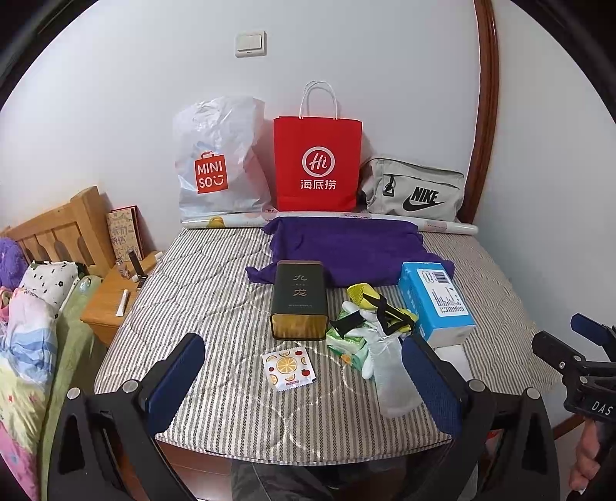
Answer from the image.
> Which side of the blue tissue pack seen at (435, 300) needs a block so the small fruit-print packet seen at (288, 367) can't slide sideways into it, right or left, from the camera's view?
left
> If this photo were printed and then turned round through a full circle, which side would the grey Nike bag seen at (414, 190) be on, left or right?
right
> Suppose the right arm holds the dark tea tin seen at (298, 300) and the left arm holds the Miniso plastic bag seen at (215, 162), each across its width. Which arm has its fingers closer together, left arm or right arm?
right arm
